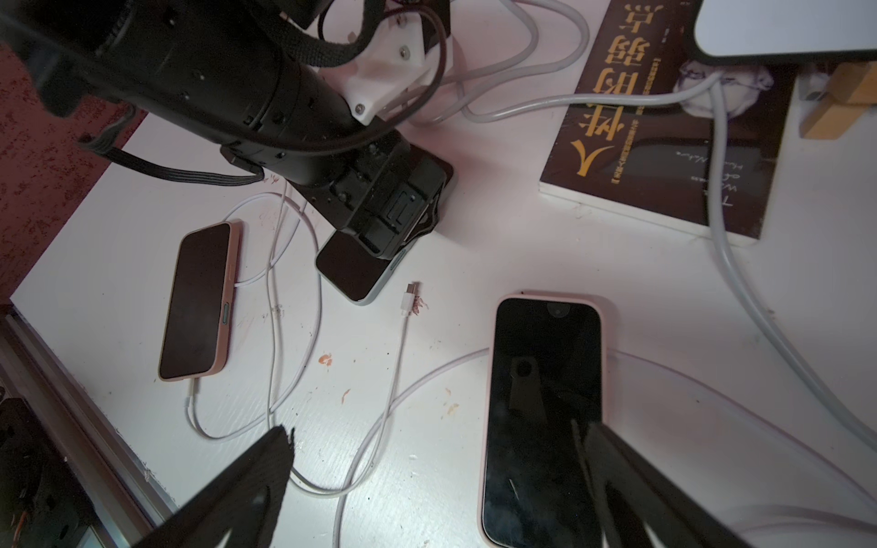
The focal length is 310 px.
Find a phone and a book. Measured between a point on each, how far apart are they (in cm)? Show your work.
Phone: at (199, 311), depth ≈ 30.6 cm
Book: at (628, 158), depth ≈ 23.9 cm
Difference across the image ≈ 40.3 cm
Depth difference = 30.6 - 23.9 = 6.7 cm
Distance = √(difference across the image² + depth difference²) = √(40.3² + 6.7²) = 40.9 cm
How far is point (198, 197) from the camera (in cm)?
38.0
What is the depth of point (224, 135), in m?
0.130
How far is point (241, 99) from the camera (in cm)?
12.7
